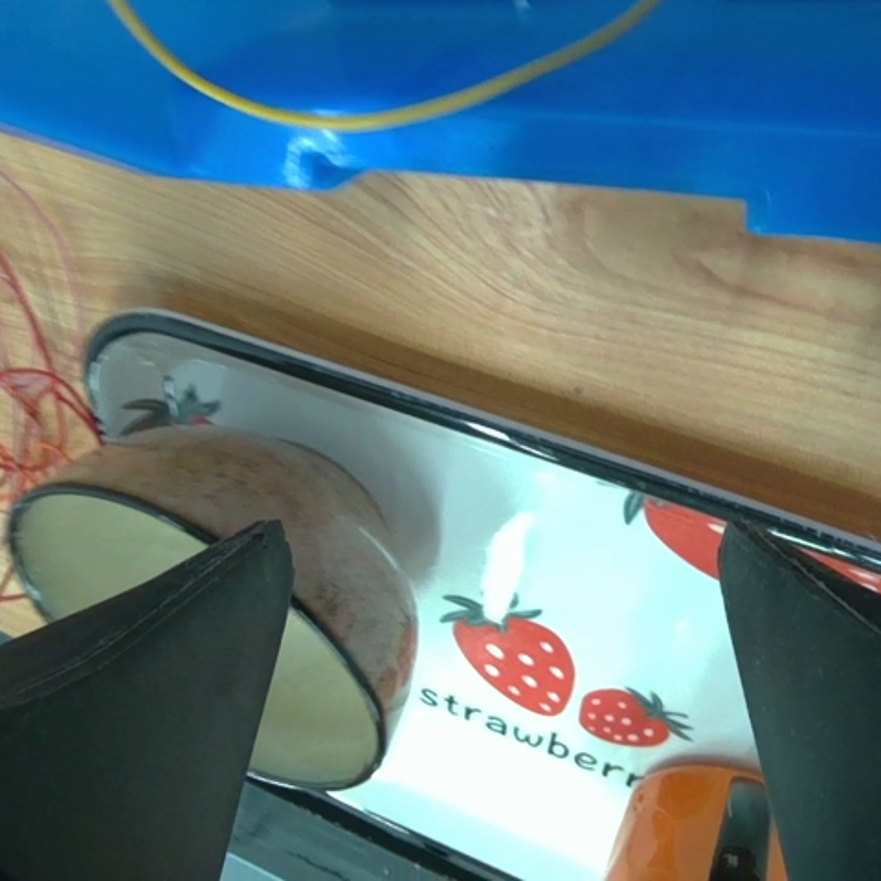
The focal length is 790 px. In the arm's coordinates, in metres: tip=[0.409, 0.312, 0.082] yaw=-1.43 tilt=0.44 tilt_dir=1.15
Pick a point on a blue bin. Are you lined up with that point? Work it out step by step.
Blue bin: pixel (828, 87)
Where the gripper would land: (603, 351)
Offset right in the picture ≈ 0.040 m
Offset up in the picture ≈ 0.076 m
Picture right, in the arm's axes = (cos(yaw), sin(yaw)) = (cos(-1.43), sin(-1.43)) = (0.140, -0.990)
Picture up, in the arm's axes = (-sin(yaw), cos(yaw)) = (0.990, 0.140)
Move = offset right * picture right + offset up * picture up = 0.040 * (0.140, -0.990) + 0.076 * (0.990, 0.140) = (0.081, -0.029) m
Goal = tip + move = (0.409, 0.312) + (0.081, -0.029) = (0.490, 0.283) m
Distance to move = sqrt(0.081^2 + (-0.029)^2) = 0.086 m
Lined up (within 0.02 m)? 0.086 >= 0.02, so no
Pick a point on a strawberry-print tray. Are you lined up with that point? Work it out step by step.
Strawberry-print tray: pixel (579, 692)
Where the gripper would land: (603, 351)
Offset right in the picture ≈ 0.001 m
Offset up in the picture ≈ -0.143 m
Picture right, in the arm's axes = (cos(yaw), sin(yaw)) = (cos(-1.43), sin(-1.43)) = (0.140, -0.990)
Picture up, in the arm's axes = (-sin(yaw), cos(yaw)) = (0.990, 0.140)
Move = offset right * picture right + offset up * picture up = 0.001 * (0.140, -0.990) + (-0.143) * (0.990, 0.140) = (-0.141, -0.021) m
Goal = tip + move = (0.409, 0.312) + (-0.141, -0.021) = (0.268, 0.291) m
Distance to move = sqrt((-0.141)^2 + (-0.021)^2) = 0.143 m
Lined up (within 0.02 m)? 0.143 >= 0.02, so no
